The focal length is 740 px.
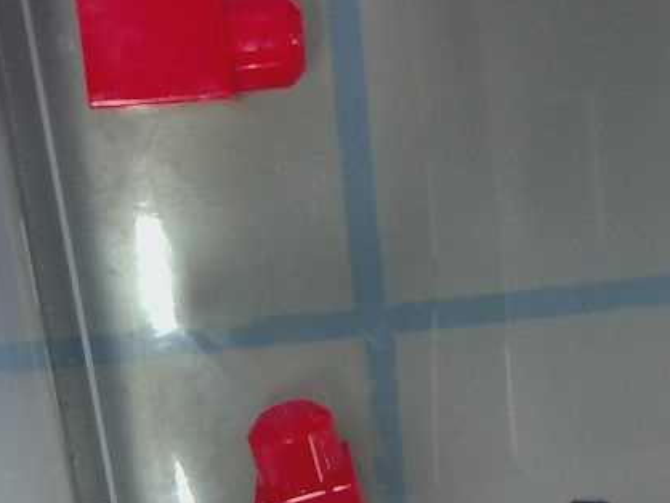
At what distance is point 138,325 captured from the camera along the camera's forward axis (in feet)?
0.764

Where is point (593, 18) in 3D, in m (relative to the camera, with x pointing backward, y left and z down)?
(-0.230, -0.077, -0.070)

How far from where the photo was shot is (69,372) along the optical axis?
0.233m

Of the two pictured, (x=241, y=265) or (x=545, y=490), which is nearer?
(x=241, y=265)

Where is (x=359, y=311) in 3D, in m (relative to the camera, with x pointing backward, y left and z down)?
(-0.239, -0.008, 0.019)

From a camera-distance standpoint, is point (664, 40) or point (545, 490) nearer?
point (664, 40)

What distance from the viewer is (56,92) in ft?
0.720

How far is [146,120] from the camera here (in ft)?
0.732

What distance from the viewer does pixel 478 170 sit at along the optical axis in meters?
0.235

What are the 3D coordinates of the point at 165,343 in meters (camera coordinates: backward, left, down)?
(-0.235, 0.054, 0.030)

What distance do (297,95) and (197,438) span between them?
0.115 meters

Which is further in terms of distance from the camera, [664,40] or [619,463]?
[619,463]

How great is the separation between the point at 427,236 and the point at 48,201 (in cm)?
11.8

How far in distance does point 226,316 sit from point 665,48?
15.7cm

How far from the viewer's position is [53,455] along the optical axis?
232 millimetres

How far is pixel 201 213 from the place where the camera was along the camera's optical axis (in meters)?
0.229

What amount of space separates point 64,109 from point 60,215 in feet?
0.106

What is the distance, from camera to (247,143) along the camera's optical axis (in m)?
0.227

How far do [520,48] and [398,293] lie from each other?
0.273 ft

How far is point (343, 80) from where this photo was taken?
227mm

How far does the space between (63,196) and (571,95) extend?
159 mm
